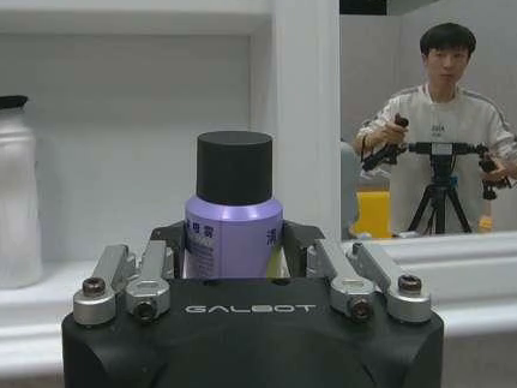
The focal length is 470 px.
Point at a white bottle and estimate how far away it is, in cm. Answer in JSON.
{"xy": [10, 141], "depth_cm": 35.6}
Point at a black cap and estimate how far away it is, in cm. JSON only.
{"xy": [234, 175], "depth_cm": 20.3}
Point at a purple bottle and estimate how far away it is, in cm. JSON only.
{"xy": [234, 218], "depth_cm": 20.0}
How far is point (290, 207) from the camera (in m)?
0.34
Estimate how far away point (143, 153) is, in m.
0.44
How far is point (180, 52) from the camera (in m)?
0.44
